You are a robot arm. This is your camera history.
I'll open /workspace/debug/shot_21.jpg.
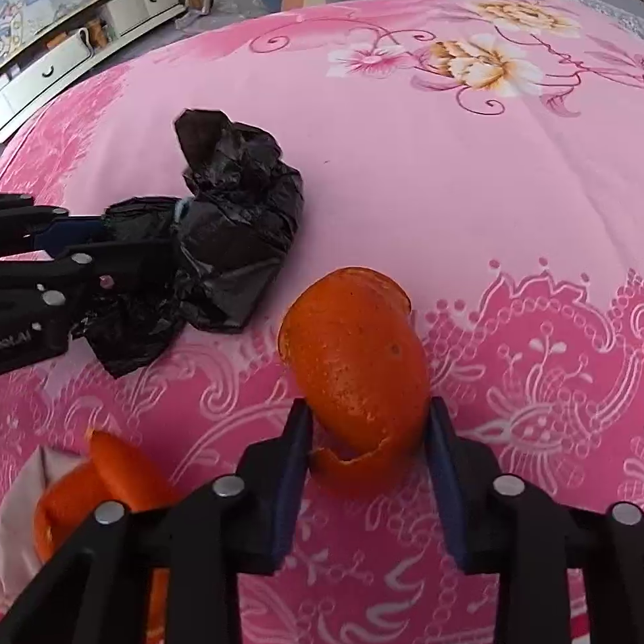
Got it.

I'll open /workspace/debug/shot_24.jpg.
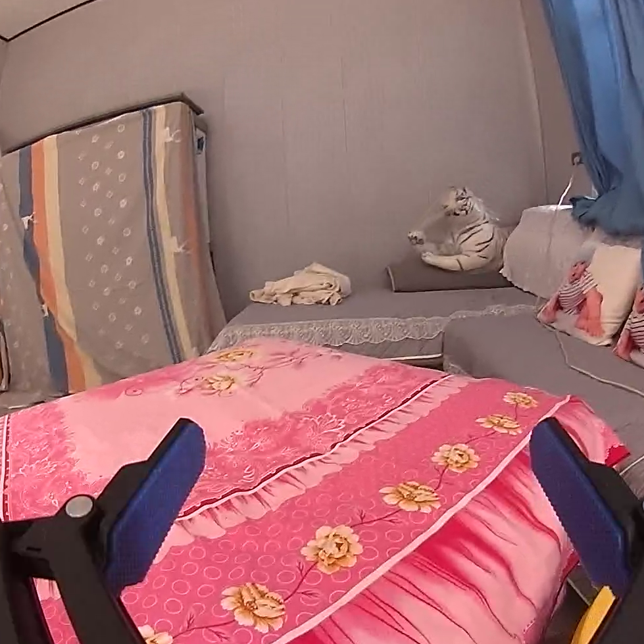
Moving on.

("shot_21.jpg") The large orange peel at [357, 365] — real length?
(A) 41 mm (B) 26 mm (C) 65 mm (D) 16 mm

(C) 65 mm

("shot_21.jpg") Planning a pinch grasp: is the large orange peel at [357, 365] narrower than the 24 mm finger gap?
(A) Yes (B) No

(B) No

